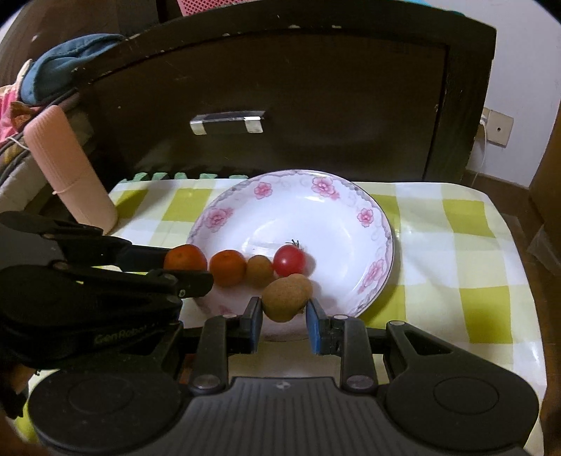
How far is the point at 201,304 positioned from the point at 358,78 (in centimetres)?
24.4

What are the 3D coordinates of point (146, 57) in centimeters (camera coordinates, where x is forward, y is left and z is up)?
(22.1, 16.4, 22.3)

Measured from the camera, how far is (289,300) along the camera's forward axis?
137 mm

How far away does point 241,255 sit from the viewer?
221mm

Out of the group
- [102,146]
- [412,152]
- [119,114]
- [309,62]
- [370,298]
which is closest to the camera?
[370,298]

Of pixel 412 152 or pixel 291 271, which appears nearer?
pixel 291 271

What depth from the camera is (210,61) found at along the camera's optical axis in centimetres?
22.2

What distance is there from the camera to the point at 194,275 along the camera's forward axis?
15.0 centimetres

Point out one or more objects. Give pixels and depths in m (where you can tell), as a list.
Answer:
- ribbed pink cylinder (70, 168): 0.216 m
- cloth (455, 253): 0.214 m
- orange (185, 257): 0.172 m
- red cherry tomato (289, 260): 0.212 m
- brown longan (286, 298): 0.137 m
- clear handle (227, 122)

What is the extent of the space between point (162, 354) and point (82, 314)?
0.033 metres

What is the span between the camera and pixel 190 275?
0.481 feet

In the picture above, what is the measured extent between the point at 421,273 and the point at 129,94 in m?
0.410

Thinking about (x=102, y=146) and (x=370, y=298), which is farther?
(x=102, y=146)

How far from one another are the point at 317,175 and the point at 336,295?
0.129 meters

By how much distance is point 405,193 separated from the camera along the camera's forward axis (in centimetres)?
27.0

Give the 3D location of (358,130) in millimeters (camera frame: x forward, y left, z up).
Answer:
(247, -79, 119)

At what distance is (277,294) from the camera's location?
0.454ft

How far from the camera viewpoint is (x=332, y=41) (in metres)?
0.181
